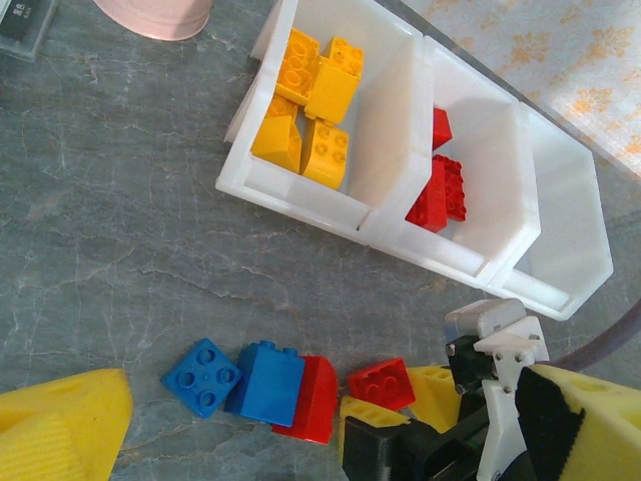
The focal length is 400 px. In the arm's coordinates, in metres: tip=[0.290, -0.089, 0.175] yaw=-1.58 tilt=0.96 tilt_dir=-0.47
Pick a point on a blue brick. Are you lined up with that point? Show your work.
Blue brick: at (203, 378)
Spot straight below the gripper: (179, 391)
Error right in the image ≈ 0.012 m
Error up in the image ≈ 0.007 m
Image right, in the arm's axes = (cos(yaw), sin(yaw)) = (cos(-1.58), sin(-1.58)) = (-0.009, -1.000)
Image up, in the arm's axes = (-sin(yaw), cos(yaw)) = (1.000, -0.009)
Move = error right × image right + error up × image up = 0.012 × (-0.009, -1.000) + 0.007 × (1.000, -0.009) = (0.007, -0.012) m
Target = tip + move = (0.290, -0.089) + (0.007, -0.012) = (0.297, -0.101) m
Length of the move = √(0.007² + (-0.012)²) = 0.014 m
Lined up (within 0.02 m)? 0.014 < 0.02, so yes
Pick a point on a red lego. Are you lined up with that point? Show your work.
Red lego: at (382, 385)
Spot straight below the gripper: (179, 391)
Error right in the image ≈ 0.134 m
Error up in the image ≈ 0.004 m
Image right, in the arm's axes = (cos(yaw), sin(yaw)) = (cos(-1.58), sin(-1.58)) = (-0.009, -1.000)
Image up, in the arm's axes = (-sin(yaw), cos(yaw)) = (1.000, -0.009)
Move = error right × image right + error up × image up = 0.134 × (-0.009, -1.000) + 0.004 × (1.000, -0.009) = (0.003, -0.134) m
Target = tip + move = (0.290, -0.089) + (0.003, -0.134) = (0.293, -0.223) m
Length of the move = √(0.003² + (-0.134)²) = 0.134 m
Lined up (within 0.02 m)? 0.134 ≥ 0.02, so no
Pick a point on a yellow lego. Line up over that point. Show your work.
Yellow lego: at (324, 159)
Spot straight below the gripper: (179, 391)
Error right in the image ≈ 0.088 m
Error up in the image ≈ 0.169 m
Image right, in the arm's axes = (cos(yaw), sin(yaw)) = (cos(-1.58), sin(-1.58)) = (-0.009, -1.000)
Image up, in the arm's axes = (-sin(yaw), cos(yaw)) = (1.000, -0.009)
Move = error right × image right + error up × image up = 0.088 × (-0.009, -1.000) + 0.169 × (1.000, -0.009) = (0.168, -0.090) m
Target = tip + move = (0.290, -0.089) + (0.168, -0.090) = (0.458, -0.179) m
Length of the move = √(0.168² + (-0.090)²) = 0.191 m
Lined up before the move (within 0.02 m)? 0.191 ≥ 0.02, so no
